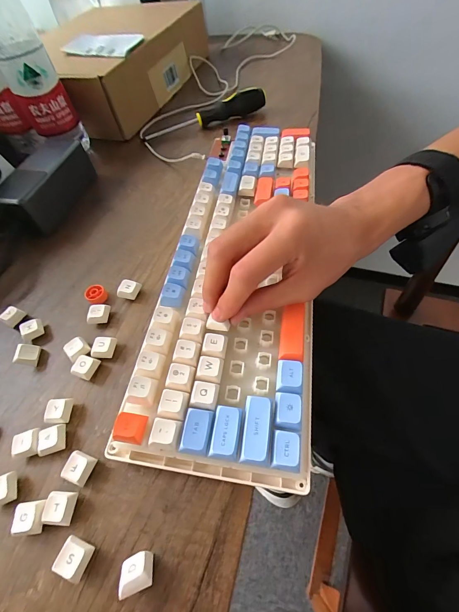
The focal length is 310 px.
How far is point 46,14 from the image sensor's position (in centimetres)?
77.4

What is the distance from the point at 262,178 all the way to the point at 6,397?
32.0cm

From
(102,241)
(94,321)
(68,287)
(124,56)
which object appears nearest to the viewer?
(94,321)

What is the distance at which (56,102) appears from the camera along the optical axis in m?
0.41

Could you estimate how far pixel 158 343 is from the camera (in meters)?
0.22

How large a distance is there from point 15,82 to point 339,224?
441mm

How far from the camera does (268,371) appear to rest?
8.91 inches

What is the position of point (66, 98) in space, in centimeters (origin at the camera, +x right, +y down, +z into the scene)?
(-22.5, -28.7, 42.3)

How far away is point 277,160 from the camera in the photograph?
14.04 inches

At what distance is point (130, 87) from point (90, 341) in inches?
16.82

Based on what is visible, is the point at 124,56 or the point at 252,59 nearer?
the point at 124,56

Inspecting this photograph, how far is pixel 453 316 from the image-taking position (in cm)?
58.1

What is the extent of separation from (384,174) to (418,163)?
0.081 feet

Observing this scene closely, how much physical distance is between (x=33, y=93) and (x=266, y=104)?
332 mm

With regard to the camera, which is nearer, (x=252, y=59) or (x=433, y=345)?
(x=433, y=345)

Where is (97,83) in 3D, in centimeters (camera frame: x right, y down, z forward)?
(-17.9, -30.1, 41.5)

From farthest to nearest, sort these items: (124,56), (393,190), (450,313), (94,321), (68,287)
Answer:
(450,313)
(124,56)
(68,287)
(94,321)
(393,190)

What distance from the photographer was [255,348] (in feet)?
0.77

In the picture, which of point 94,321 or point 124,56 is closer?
point 94,321

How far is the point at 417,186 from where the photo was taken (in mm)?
238

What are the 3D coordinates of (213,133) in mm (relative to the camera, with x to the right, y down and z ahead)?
(-25, -268, 475)

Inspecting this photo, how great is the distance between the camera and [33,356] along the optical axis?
0.859 ft

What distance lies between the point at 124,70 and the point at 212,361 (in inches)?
18.81
